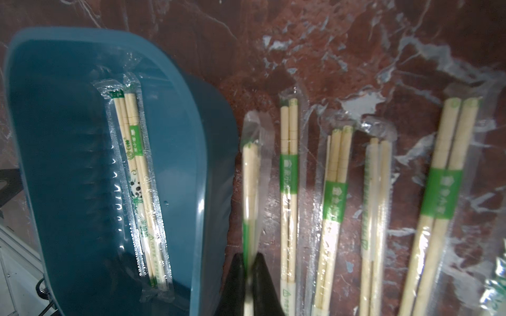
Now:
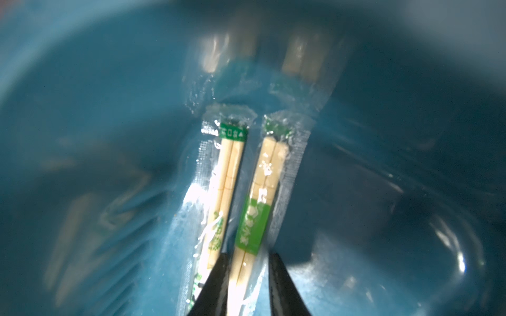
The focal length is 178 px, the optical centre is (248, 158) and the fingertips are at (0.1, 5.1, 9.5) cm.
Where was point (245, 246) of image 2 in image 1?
[137, 153]
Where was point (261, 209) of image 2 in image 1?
[135, 129]
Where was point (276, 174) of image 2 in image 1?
[135, 109]
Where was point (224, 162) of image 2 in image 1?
[119, 110]
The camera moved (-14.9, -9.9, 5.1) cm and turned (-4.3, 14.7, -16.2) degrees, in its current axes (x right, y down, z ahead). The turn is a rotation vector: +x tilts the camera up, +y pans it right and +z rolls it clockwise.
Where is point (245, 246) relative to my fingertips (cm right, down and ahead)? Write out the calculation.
In image 1: (137, 153)
Lens distortion: small
With the camera's turn undone = (137, 153) rotated by (4.3, -14.7, 16.2) degrees = (68, 91)
Disparity in x = 68 - 245 = -177 px
Pixels from centre = 68 - 248 = -180 px
Depth = (focal length * move right - pixels from centre * move ahead) / disparity = (178 * (-14.9) - (-180) * 5.1) / (-177) = (-2652.2 - (-918)) / (-177) = -1734.2 / (-177) = 9.8 cm
Right of the camera: about -0.1 cm
Down from the camera: about 4.5 cm
From the fingertips = (right, down, depth) - fingertips = (-0.1, 4.5, 9.8) - (0.1, 5.1, 9.5) = (-0.2, -0.6, 0.3) cm
Is that point where the fingertips would close? yes
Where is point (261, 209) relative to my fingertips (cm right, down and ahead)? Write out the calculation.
In image 1: (135, 129)
Lens distortion: small
With the camera's turn undone = (135, 129) rotated by (4.3, -14.7, 16.2) degrees = (72, 61)
Disparity in x = 72 - 261 = -189 px
Pixels from centre = 72 - 248 = -176 px
Depth = (focal length * move right - pixels from centre * move ahead) / disparity = (178 * (-14.9) - (-176) * 5.1) / (-189) = (-2652.2 - (-897.6)) / (-189) = -1754.6 / (-189) = 9.3 cm
Right of the camera: about 0.7 cm
Down from the camera: about 2.5 cm
From the fingertips = (right, down, depth) - fingertips = (0.7, 2.5, 9.3) - (0.1, 5.1, 9.5) = (0.6, -2.6, -0.2) cm
Is that point where the fingertips would close? no
